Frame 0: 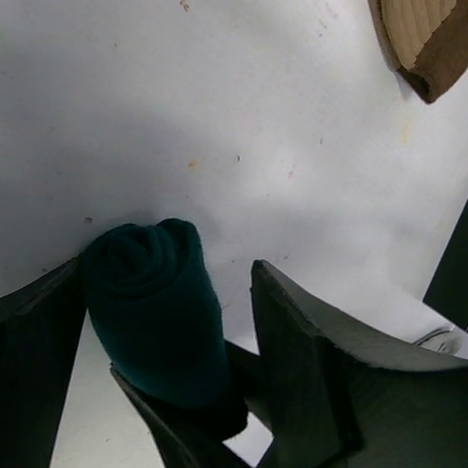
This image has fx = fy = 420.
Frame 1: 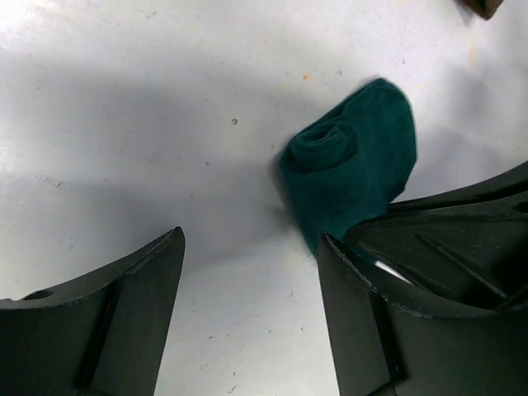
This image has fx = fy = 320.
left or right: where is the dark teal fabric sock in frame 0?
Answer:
Left.
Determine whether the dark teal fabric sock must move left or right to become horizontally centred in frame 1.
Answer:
Left.
